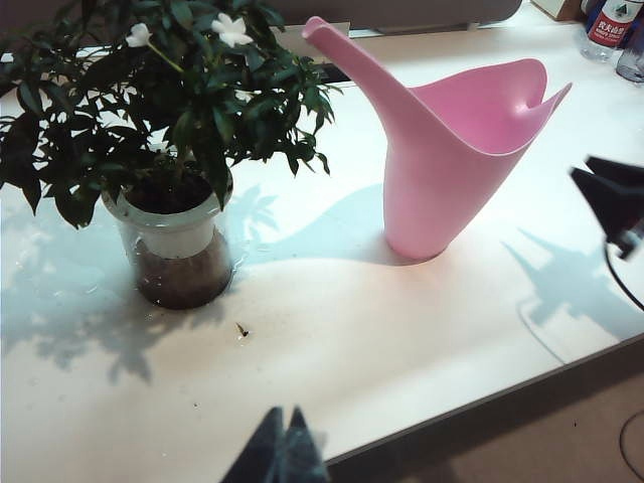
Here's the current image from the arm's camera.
Input: What's the camera depth reading for the can at (444, 171) (centimetres)?
Output: About 42.6 cm.
Input: How far should the hand move laterally to line up with the can at (444, 171) (centimetres)?
Output: 11.2 cm to the right.
Input: fingertips to the small dark crumb at (240, 330), forward component along the approach axis only (centimetres)?
Output: About 30.5 cm.
Input: Is the small dark crumb at (240, 330) on the gripper's right or left side?
Output: Left.
